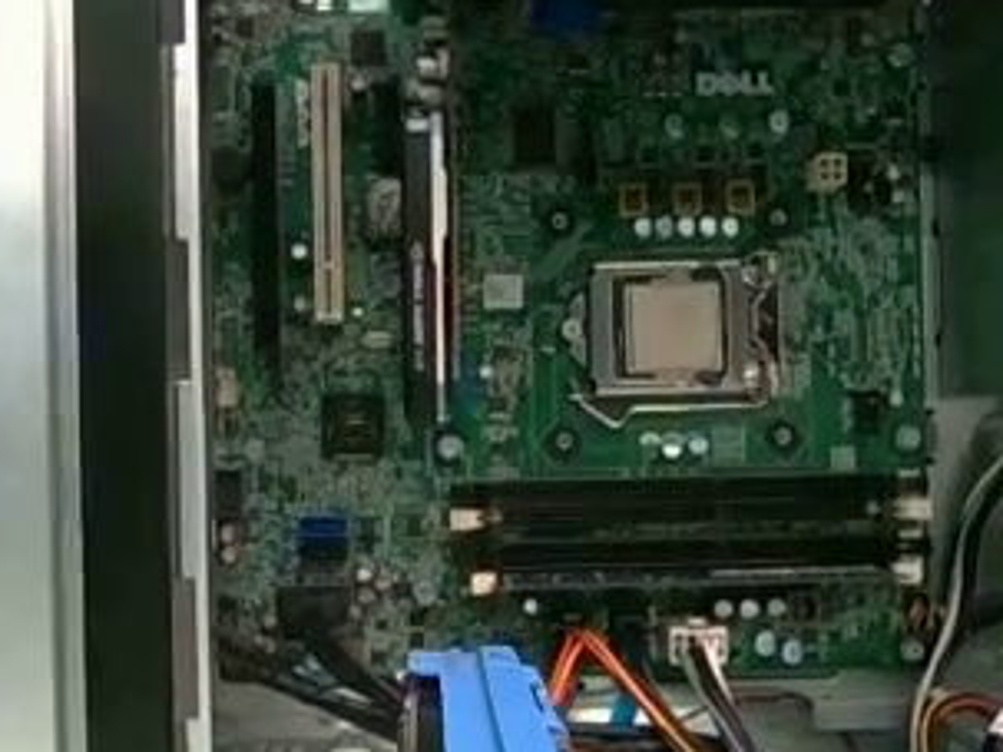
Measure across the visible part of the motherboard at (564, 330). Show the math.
Real size ≈ 20.3 cm
Endpoints: (559, 627), (570, 31)
Size in the image = √((570 - 559)² + (627 - 31)²) = 596 px
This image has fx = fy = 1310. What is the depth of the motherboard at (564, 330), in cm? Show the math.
Distance = focal length · real size / size in the image = 1310 · 20.3 / 596 = 44.6 cm
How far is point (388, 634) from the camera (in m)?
0.443
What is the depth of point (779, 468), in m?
0.445
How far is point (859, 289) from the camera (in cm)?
44.9
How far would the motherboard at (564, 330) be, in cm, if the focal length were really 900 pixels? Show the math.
Distance = focal length · real size / size in the image = 900 · 20.3 / 596 = 30.7 cm
